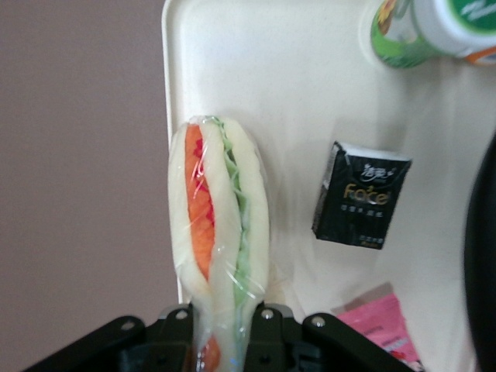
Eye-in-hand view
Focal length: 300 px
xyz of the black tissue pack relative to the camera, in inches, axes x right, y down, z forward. [3.0, 0.3, 8.3]
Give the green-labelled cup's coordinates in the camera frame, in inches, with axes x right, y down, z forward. [3.3, -3.1, 5.8]
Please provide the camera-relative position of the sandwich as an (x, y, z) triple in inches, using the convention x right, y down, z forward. [-0.5, 0.7, 5.2]
